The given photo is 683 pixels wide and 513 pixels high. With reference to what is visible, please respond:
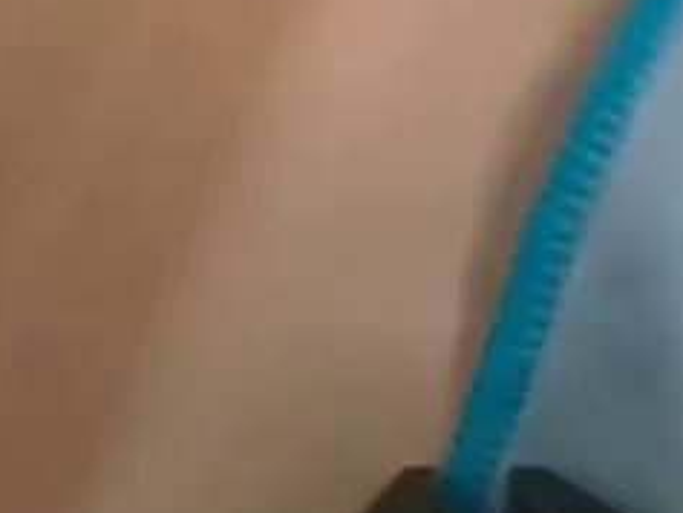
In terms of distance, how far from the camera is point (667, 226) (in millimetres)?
115

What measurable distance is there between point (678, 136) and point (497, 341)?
34mm

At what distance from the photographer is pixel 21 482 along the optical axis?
0.348 ft

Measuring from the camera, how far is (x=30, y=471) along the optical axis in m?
0.11

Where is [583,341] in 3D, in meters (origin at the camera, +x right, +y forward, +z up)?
(0.030, 0.114, -0.011)

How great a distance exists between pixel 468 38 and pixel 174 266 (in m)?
0.04

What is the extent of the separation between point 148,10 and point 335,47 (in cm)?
2.1

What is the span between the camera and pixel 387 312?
4.37 inches

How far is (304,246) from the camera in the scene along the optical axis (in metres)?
0.11

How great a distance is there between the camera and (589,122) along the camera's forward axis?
0.11m

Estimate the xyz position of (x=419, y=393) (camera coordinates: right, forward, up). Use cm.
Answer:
(0.9, 11.1, -1.6)

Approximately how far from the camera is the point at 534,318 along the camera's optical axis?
0.11m

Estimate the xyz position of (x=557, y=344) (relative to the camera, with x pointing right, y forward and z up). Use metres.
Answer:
(0.026, 0.113, -0.011)

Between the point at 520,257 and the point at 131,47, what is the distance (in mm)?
51

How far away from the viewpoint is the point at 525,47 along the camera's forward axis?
114 millimetres

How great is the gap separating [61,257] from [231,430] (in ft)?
0.09

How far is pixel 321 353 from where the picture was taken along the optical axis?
110 millimetres
